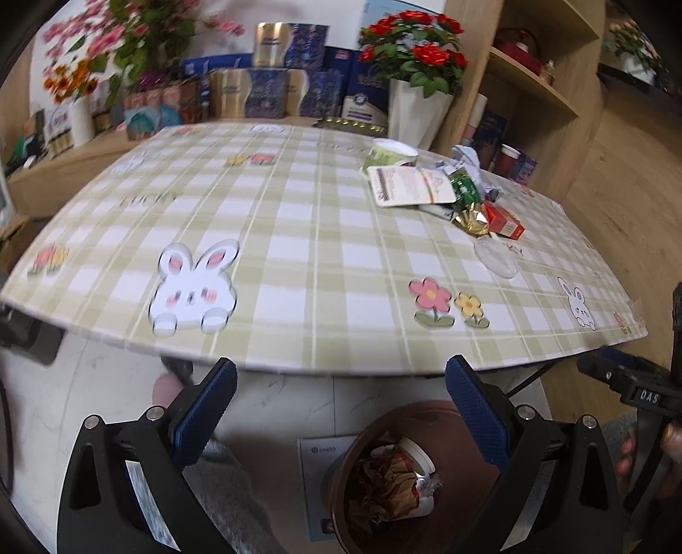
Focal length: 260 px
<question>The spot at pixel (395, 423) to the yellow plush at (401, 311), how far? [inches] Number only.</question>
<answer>Can't see any yellow plush</answer>
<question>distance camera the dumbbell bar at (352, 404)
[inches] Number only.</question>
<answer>Not in this picture</answer>
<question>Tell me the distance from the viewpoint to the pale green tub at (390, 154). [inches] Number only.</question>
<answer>12.9</answer>
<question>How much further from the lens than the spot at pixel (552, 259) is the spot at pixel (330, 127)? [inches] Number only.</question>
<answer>12.3</answer>
